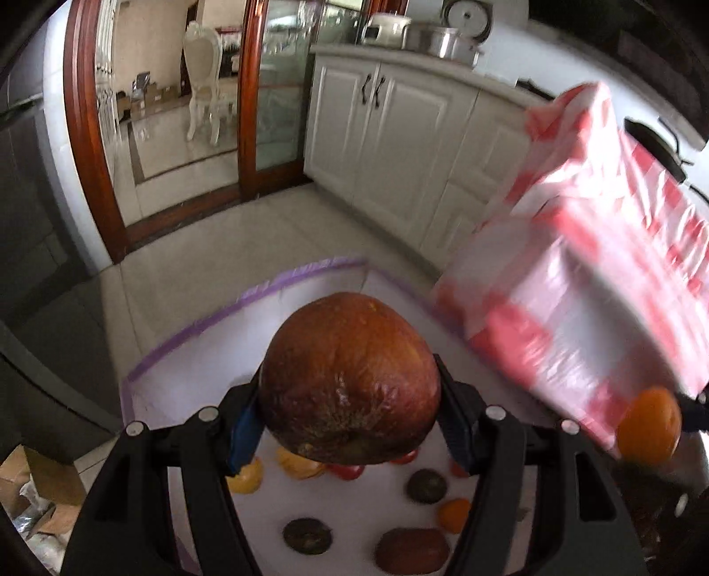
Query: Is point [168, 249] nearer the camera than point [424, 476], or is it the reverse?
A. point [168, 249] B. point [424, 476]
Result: B
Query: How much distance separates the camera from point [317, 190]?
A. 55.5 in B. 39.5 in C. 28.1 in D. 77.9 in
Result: A
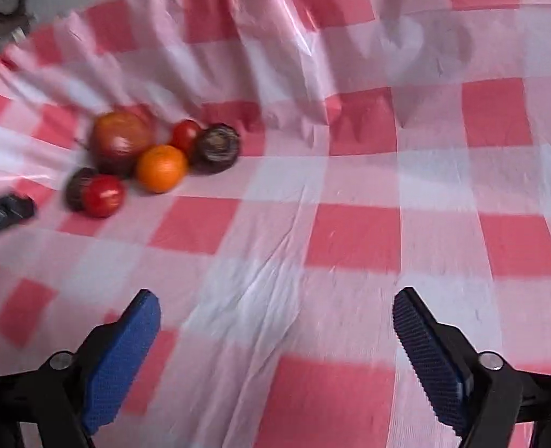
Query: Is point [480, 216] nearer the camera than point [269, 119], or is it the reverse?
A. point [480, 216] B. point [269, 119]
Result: A
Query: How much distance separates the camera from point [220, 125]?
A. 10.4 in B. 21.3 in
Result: A
